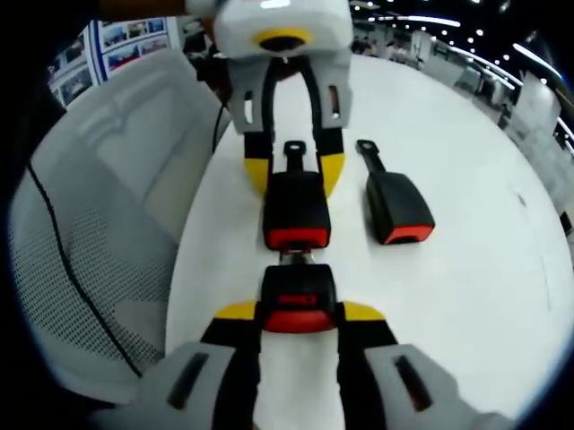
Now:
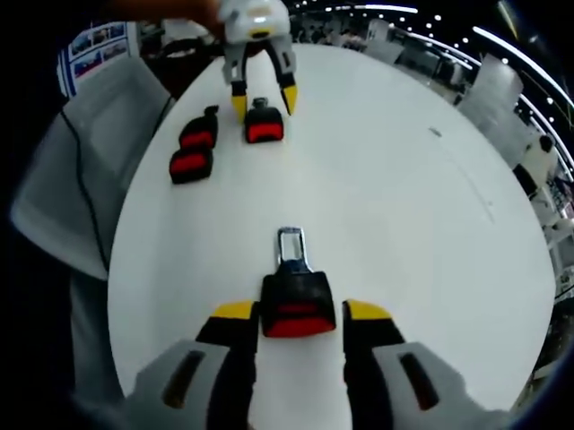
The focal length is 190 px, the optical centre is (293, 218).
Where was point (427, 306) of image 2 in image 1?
out of view
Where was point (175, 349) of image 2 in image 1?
on the gripper
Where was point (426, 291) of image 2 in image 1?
out of view
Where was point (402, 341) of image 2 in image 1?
on the gripper
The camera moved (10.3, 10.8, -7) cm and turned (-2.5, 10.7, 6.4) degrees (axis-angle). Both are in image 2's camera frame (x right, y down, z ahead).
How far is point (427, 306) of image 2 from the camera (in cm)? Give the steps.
Same point in image 1: out of view, so can't triangulate
Depth by eye ≈ 13.7 cm
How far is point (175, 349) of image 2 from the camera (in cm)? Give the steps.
Same point in image 1: it moves with the camera, so can't triangulate
Depth by eye ≈ 4.7 cm
